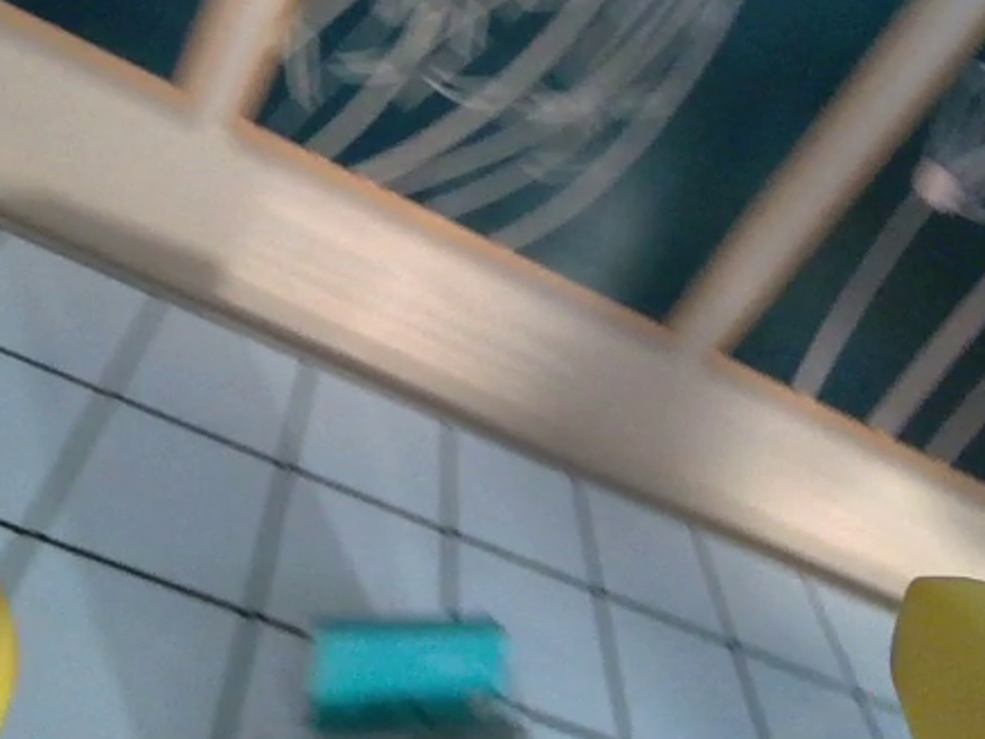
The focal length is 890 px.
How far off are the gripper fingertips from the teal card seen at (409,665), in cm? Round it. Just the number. 26
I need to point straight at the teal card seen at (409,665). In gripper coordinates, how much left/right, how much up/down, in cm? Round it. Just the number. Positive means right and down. [-1, 20]
